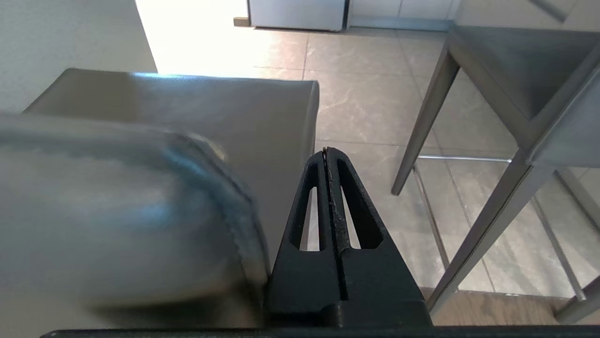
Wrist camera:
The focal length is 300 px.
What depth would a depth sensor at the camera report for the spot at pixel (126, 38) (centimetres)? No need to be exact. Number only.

91

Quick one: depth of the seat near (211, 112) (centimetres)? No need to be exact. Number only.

42

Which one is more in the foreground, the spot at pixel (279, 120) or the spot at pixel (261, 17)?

spot at pixel (279, 120)

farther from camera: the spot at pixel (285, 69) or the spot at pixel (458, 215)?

spot at pixel (285, 69)

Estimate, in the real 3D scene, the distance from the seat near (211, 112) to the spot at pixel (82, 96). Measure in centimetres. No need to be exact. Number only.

21

